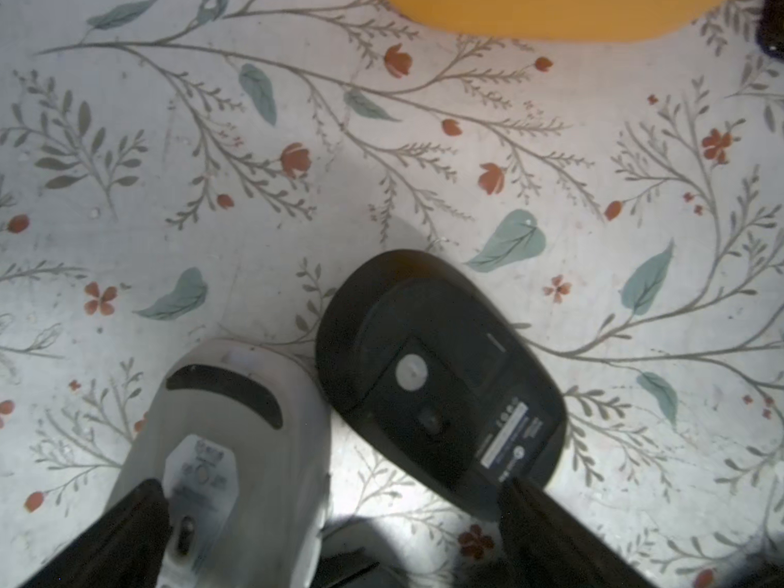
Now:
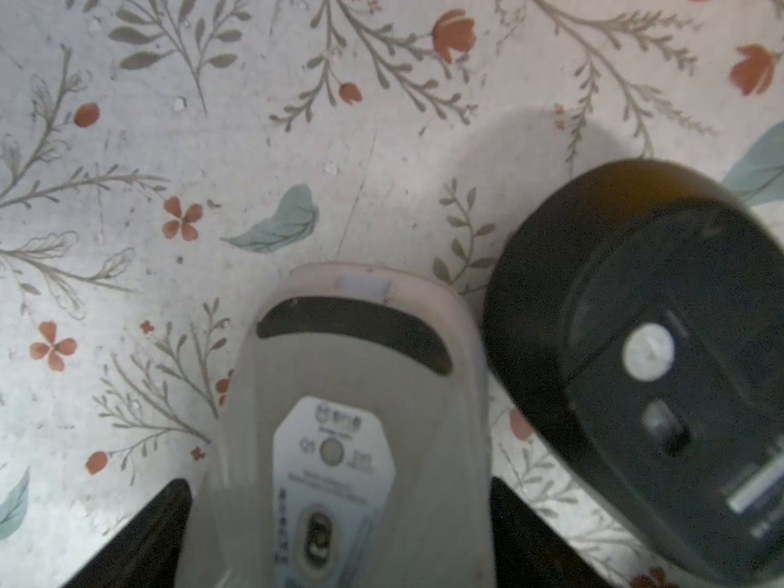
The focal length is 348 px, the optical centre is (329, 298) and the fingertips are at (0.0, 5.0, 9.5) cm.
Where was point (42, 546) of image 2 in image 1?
out of view
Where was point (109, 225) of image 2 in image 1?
[40, 307]
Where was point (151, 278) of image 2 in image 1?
[77, 346]
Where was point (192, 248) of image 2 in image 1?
[110, 320]
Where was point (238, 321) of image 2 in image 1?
[150, 373]
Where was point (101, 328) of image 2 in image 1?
[35, 389]
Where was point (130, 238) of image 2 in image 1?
[58, 316]
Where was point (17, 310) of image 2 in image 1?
out of view
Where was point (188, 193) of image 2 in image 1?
[104, 279]
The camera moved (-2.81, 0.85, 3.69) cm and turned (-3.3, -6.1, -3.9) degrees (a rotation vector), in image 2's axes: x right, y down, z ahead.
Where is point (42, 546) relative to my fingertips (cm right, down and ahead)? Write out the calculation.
Same point in image 1: out of view, so can't triangulate
Depth: about 11.1 cm
Right of the camera: about -9.2 cm
Down from the camera: about 7.4 cm
Offset = (right, down, depth) - fingertips = (-9.2, 7.4, 11.1) - (0.0, 5.0, 9.5) = (-9.2, 2.4, 1.6) cm
Between the fingers? no
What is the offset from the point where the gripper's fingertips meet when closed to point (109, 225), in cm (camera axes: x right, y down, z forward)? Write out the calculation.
Same point in image 1: (40, 307)
Lens distortion: small, but non-square pixels can throw off triangulation
Depth: about 10.1 cm
Right of the camera = (x - centre x) * depth / focal length = (109 - 329) * 10.1 / 348 = -6.4 cm
Down from the camera = (y - centre y) * depth / focal length = (225 - 298) * 10.1 / 348 = -2.1 cm
Offset = (right, down, depth) - fingertips = (-6.4, -2.1, 10.1) - (0.0, 5.0, 9.5) = (-6.4, -7.1, 0.6) cm
Between the fingers? no
